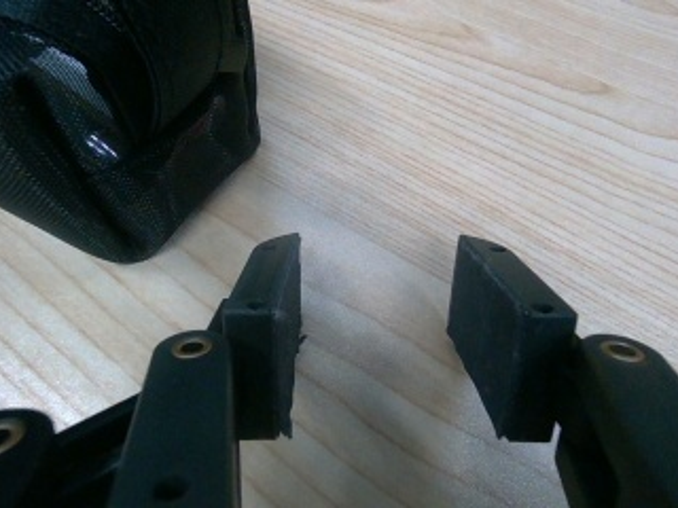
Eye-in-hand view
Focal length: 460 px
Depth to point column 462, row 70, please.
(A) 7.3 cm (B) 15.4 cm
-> (B) 15.4 cm
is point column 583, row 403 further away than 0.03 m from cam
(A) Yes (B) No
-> (A) Yes
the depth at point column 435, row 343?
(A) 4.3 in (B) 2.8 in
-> (A) 4.3 in
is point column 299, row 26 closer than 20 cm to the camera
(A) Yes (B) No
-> (A) Yes
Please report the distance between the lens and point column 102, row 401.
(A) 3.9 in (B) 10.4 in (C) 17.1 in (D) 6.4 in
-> (A) 3.9 in
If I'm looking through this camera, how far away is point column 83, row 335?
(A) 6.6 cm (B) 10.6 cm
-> (B) 10.6 cm
